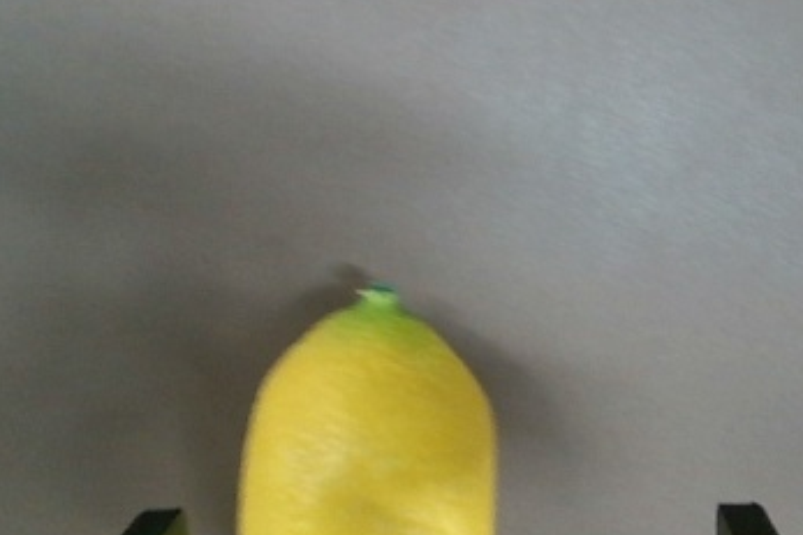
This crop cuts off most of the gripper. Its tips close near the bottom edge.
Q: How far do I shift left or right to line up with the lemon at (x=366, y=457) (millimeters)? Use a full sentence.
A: Taken left-right from the claw, the lemon at (x=366, y=457) is located 19 millimeters left.
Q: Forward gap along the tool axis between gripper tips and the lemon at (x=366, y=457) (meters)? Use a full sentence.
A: Only counting the approach direction, the lemon at (x=366, y=457) is forward of the fingertip plane by 0.019 meters.
